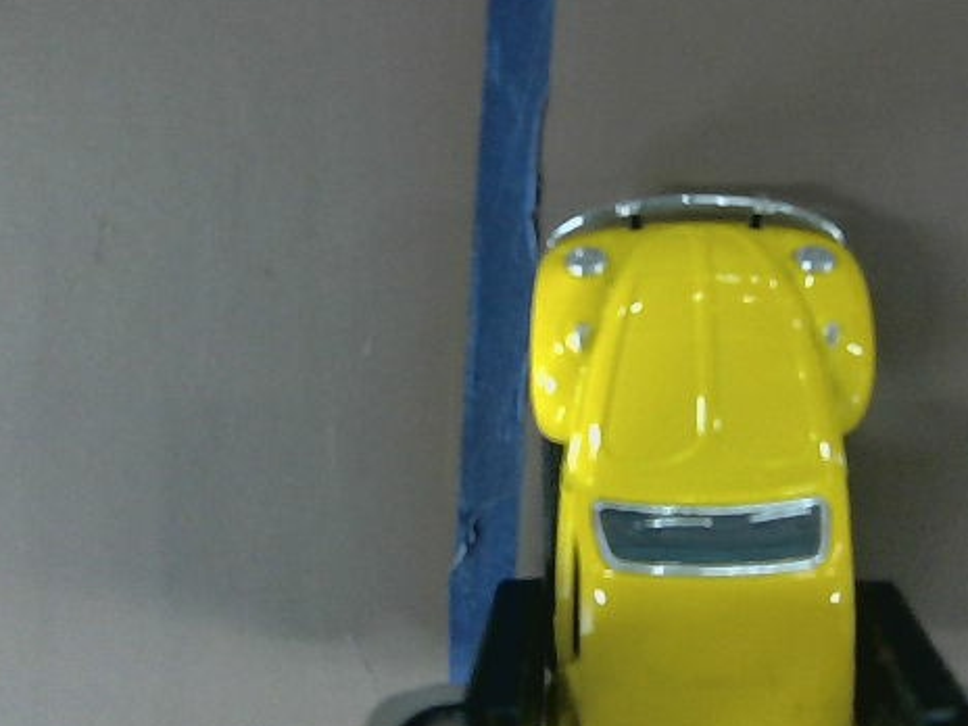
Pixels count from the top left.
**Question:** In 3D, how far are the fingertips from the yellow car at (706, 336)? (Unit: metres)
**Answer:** 0.059

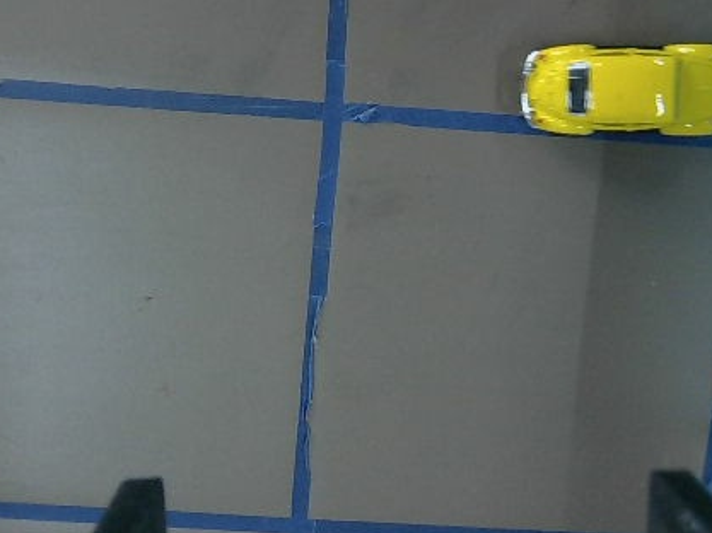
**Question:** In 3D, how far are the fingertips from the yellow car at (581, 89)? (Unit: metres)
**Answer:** 0.285

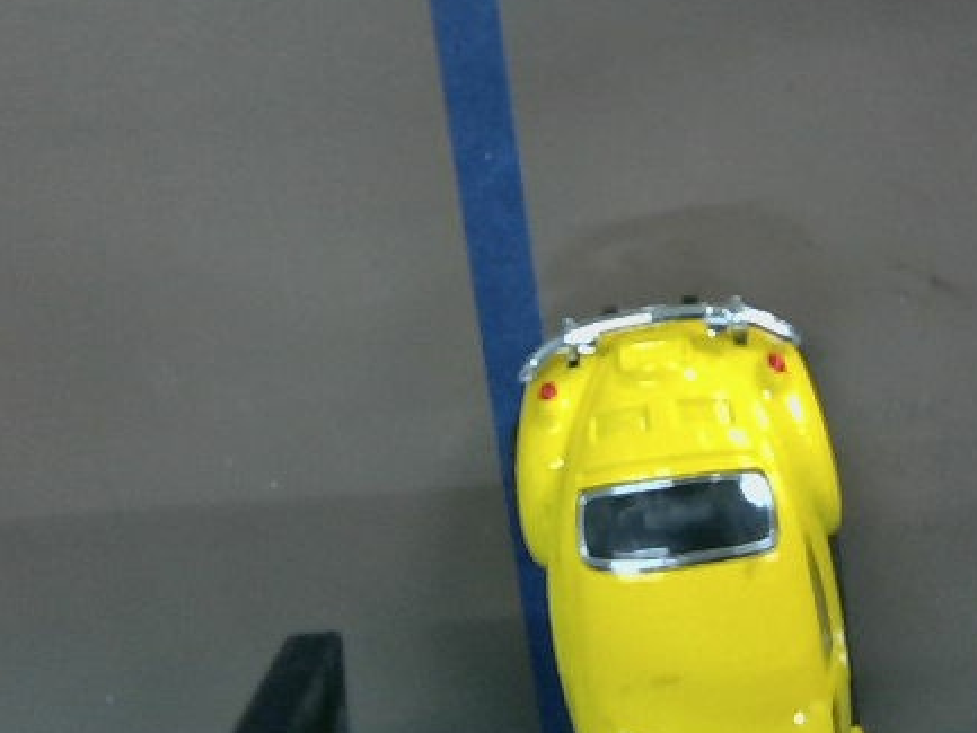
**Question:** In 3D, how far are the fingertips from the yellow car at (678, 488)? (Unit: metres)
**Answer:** 0.039

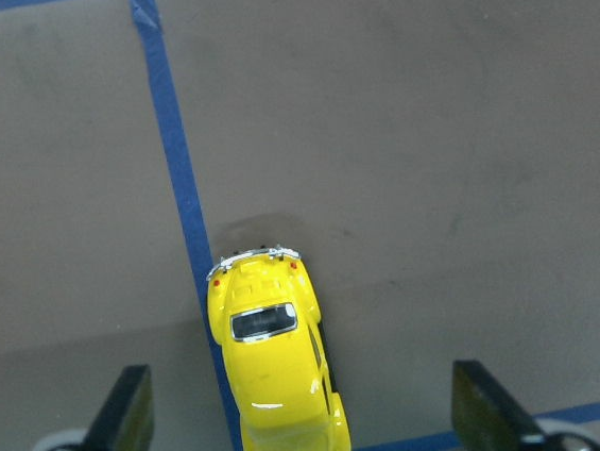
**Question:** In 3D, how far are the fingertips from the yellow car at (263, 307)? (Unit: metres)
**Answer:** 0.035

